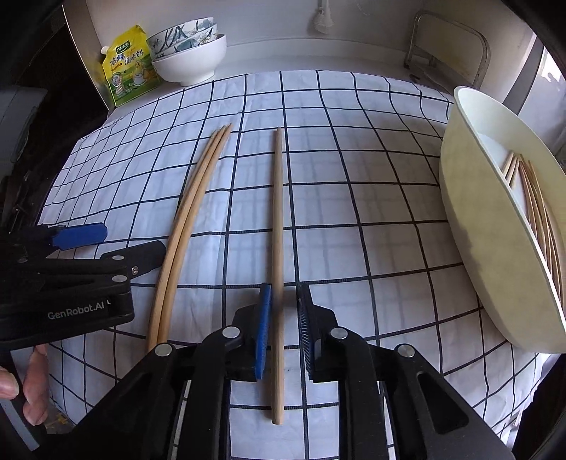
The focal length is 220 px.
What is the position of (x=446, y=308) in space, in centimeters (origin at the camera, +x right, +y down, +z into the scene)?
(11.5, 4.8, 11.7)

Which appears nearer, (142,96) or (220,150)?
(220,150)

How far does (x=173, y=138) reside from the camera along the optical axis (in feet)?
0.68

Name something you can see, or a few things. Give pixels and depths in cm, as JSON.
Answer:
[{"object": "single chopstick", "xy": [278, 230], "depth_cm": 14.9}, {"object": "cream oval dish", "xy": [471, 226], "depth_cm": 10.3}]

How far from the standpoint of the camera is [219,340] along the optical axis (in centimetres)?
7.2

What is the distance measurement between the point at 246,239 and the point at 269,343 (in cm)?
7.1

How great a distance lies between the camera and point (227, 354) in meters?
0.07

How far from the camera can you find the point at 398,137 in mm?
191

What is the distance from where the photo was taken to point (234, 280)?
5.40 inches

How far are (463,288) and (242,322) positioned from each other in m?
0.16

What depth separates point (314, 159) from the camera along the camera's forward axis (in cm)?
17.8

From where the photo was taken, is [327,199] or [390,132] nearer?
[327,199]

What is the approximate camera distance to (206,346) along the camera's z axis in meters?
0.07

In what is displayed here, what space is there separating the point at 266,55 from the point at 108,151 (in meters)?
0.34

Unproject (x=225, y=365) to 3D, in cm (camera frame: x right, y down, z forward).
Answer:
(-2.0, 4.2, 6.3)

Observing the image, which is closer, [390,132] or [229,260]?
[229,260]

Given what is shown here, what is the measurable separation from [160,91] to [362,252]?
0.46 metres

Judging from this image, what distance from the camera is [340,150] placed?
183mm
